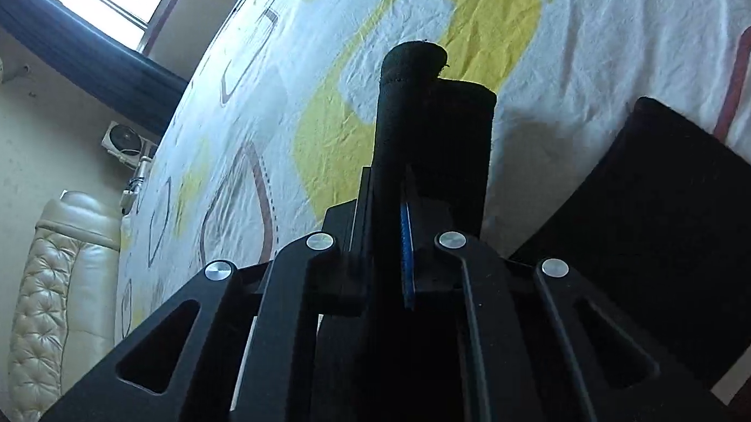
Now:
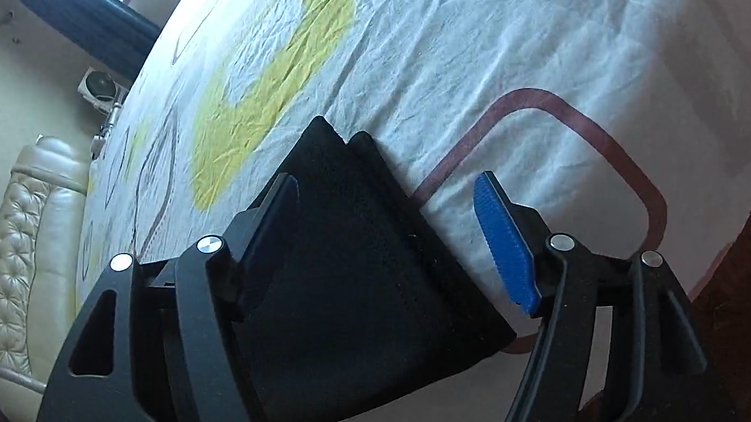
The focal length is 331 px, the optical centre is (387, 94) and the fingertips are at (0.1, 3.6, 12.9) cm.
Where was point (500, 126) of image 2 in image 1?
out of view
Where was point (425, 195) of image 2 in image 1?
[724, 129]
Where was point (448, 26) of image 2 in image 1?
out of view
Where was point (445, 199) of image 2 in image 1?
[742, 127]
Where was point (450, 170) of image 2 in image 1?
[737, 102]
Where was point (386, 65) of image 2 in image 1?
[620, 30]
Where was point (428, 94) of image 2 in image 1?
[681, 46]
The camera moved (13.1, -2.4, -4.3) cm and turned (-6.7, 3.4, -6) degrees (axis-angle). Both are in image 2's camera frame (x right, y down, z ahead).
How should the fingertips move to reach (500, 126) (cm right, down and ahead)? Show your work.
In image 1: out of view, so can't triangulate
Estimated depth ~ 13.7 cm
Right of the camera ~ 4.9 cm
Down from the camera ~ 1.4 cm
Offset = (right, down, depth) - fingertips = (4.9, 1.4, 13.7) - (0.1, 3.6, 12.9) = (4.8, -2.2, 0.8) cm
Is that point where the fingertips would close? no
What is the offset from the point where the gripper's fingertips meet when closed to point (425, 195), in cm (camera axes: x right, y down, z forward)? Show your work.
In image 1: (724, 129)
Lens distortion: too large to triangulate
Estimated depth ~ 14.4 cm
Right of the camera ~ 1.7 cm
Down from the camera ~ 4.6 cm
Offset = (right, down, depth) - fingertips = (1.7, 4.6, 14.4) - (0.1, 3.6, 12.9) = (1.6, 1.0, 1.5) cm
Is that point where the fingertips would close? maybe
